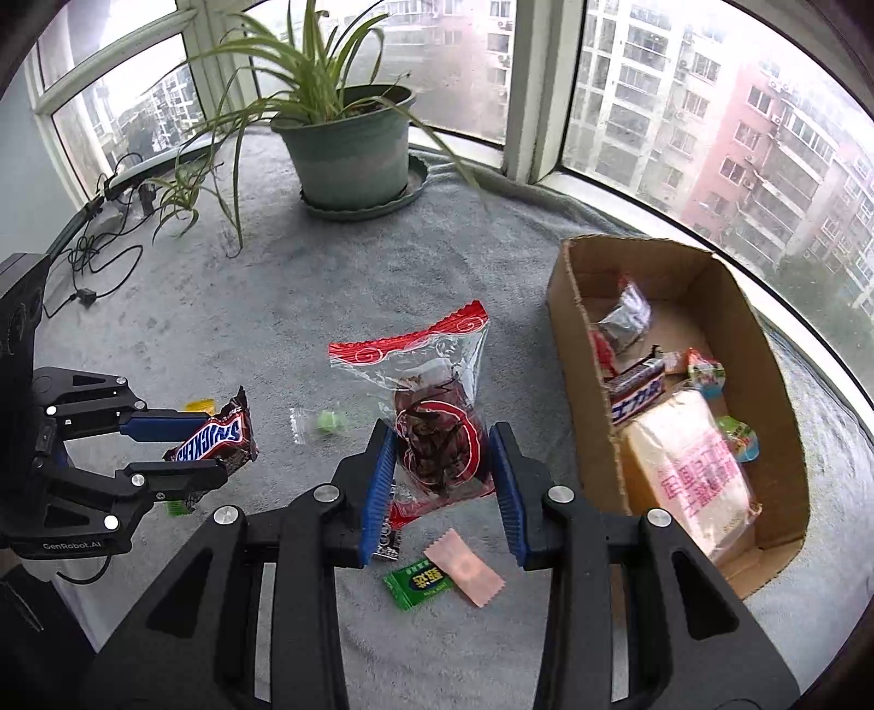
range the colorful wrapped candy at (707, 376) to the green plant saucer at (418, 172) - 37.3cm.
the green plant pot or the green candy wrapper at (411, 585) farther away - The green plant pot.
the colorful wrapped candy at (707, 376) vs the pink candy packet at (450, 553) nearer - The pink candy packet.
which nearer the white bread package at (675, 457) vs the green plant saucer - The white bread package.
